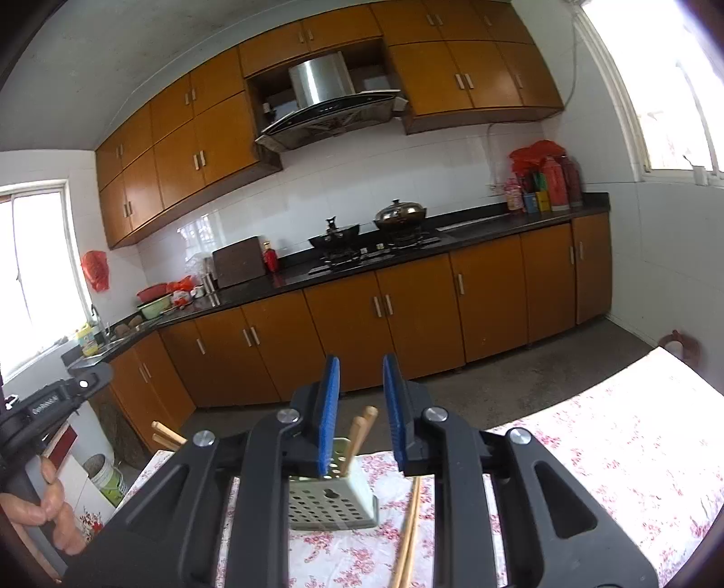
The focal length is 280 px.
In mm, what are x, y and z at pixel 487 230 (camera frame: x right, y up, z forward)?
(679, 348, 1364)

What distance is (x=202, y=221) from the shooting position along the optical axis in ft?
6.232

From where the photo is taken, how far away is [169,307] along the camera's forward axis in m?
1.855

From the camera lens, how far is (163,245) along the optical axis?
1976mm

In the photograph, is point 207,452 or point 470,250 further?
point 470,250

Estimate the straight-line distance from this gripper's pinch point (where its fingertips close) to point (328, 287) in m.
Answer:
1.270

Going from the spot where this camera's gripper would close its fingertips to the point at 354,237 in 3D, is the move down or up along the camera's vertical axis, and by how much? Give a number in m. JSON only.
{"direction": "up", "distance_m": 0.364}

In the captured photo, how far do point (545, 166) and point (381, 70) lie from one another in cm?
130.6

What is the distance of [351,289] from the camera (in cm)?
138.5

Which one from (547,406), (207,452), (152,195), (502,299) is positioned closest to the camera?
(207,452)

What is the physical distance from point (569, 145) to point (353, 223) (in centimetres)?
169.4

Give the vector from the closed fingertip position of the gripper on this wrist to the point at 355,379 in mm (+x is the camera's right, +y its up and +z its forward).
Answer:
(-33, -449, 1416)

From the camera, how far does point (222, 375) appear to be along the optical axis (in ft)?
5.220

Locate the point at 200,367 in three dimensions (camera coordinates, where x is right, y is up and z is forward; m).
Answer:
(-1.073, -0.487, 1.590)

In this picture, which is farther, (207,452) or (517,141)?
(517,141)

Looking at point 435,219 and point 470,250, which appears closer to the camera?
point 470,250

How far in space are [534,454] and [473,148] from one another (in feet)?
6.777

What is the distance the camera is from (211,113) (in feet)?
4.280

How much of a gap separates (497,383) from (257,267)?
1.720m

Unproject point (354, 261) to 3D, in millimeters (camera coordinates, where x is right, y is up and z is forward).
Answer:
(-32, 175, 1451)

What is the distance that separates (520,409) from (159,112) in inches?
114.45

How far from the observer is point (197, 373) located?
1.610 meters

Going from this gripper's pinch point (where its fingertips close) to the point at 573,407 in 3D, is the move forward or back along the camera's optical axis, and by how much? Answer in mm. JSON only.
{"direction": "forward", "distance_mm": 220}

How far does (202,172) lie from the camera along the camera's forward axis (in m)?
1.423

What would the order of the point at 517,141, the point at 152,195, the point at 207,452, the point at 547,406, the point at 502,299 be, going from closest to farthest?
the point at 207,452, the point at 547,406, the point at 502,299, the point at 152,195, the point at 517,141

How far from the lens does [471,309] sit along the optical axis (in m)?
1.389

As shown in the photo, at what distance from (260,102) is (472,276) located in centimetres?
174.4
